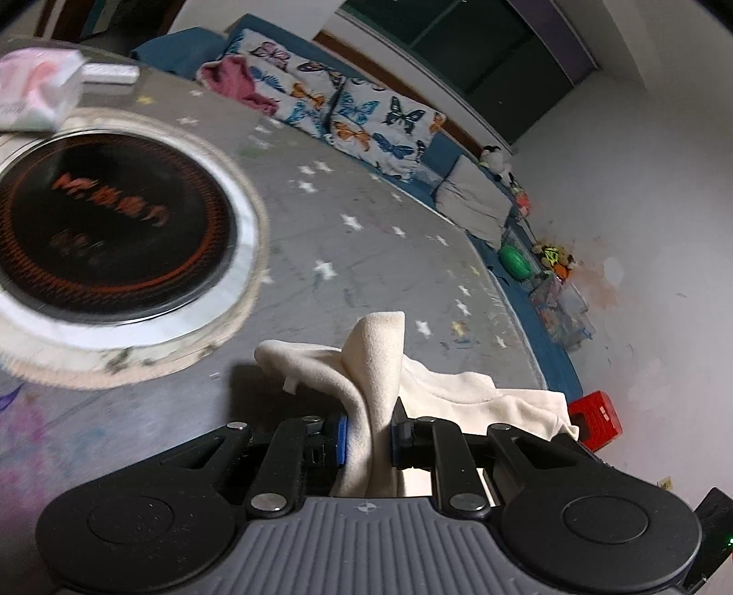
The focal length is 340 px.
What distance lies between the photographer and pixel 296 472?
2.82 inches

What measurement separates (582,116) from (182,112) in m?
3.214

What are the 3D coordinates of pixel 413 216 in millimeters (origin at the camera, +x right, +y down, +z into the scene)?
(80, -184, 572)

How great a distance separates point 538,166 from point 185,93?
9.722ft

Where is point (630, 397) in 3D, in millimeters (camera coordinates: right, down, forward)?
(1573, 452, 1554)

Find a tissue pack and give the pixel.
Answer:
(37, 92)

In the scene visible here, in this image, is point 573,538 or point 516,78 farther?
point 516,78

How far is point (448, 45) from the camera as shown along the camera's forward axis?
1.982m

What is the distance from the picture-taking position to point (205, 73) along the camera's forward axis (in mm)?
1004

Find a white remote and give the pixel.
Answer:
(110, 73)

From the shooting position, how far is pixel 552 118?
241.4cm

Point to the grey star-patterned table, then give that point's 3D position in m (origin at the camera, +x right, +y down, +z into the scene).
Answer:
(358,238), at (-0.012, -0.098, 0.395)

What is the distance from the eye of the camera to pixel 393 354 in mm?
143

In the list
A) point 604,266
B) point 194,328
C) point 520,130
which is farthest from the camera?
point 520,130

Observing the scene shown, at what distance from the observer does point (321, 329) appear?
0.881ft

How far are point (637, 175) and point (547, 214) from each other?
85.6cm

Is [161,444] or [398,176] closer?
[161,444]

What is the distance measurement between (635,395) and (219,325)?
7.188 feet

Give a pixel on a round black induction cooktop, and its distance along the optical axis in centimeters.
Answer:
(106, 229), 18.7 centimeters

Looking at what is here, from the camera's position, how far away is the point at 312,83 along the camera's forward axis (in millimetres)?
1378

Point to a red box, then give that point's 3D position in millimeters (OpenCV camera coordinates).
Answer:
(596,419), at (1202, 515, 1442)

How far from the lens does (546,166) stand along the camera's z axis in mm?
2422

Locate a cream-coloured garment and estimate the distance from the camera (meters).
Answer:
[367, 366], 0.140 meters
